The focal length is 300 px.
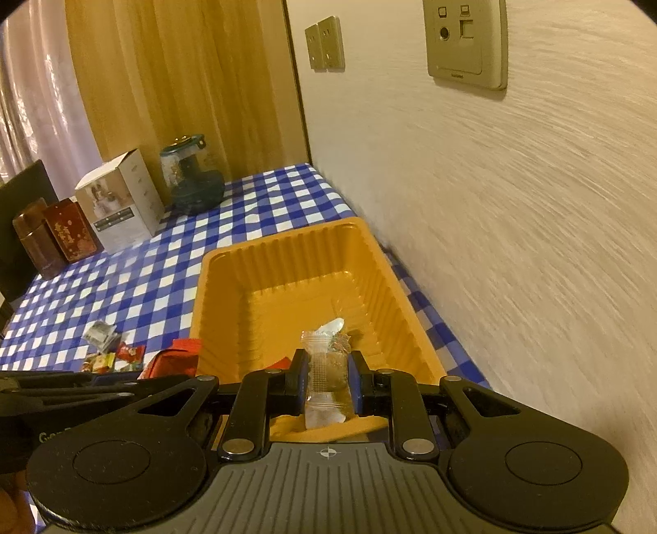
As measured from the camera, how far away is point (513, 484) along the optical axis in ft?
0.132

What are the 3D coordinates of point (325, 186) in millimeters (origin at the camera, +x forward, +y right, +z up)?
(630, -3, 206)

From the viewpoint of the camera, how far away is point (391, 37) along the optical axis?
23.5 centimetres

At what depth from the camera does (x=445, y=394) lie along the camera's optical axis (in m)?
0.082

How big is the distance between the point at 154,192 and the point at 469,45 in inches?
28.34

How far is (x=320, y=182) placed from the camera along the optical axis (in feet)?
2.140

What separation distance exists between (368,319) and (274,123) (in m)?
0.567

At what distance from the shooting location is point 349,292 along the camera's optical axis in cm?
39.4

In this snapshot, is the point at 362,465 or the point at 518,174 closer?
the point at 362,465

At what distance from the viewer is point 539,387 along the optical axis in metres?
0.196

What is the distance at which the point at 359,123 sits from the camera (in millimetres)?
395

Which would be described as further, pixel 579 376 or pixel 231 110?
pixel 231 110

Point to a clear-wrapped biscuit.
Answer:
(326,386)

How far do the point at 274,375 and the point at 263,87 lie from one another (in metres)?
0.721

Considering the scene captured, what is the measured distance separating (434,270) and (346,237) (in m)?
0.127

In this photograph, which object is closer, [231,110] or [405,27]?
[405,27]

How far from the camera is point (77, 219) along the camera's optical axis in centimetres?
53.8

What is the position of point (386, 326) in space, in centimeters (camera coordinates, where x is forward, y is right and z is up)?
(30.9, 6.1, -4.4)
